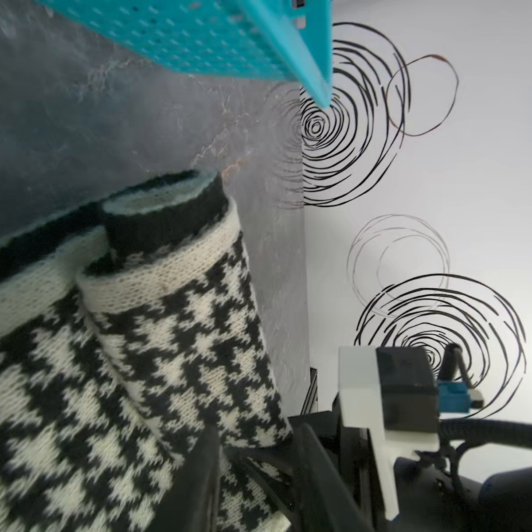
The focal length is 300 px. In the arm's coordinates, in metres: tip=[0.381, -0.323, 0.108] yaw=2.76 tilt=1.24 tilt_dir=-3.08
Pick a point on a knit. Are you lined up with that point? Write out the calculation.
Knit: pixel (34, 381)
Where the gripper would land if lowered straight down: (68, 392)
Offset right in the image ~ -0.012 m
Offset up in the image ~ 0.009 m
Image right, in the arm's axes = (cos(yaw), sin(yaw)) = (cos(2.76), sin(2.76)) = (-0.928, 0.372)
Image up, in the arm's axes = (-sin(yaw), cos(yaw)) = (-0.372, -0.928)
Move = offset right * image right + offset up * image up = -0.012 * (-0.928, 0.372) + 0.009 * (-0.372, -0.928) = (0.008, -0.013) m
Goal = tip + move = (0.381, -0.323) + (0.008, -0.013) = (0.389, -0.336) m
Distance to move = sqrt(0.008**2 + (-0.013)**2) = 0.015 m
Lined up (within 0.02 m)? 0.015 < 0.02, so yes
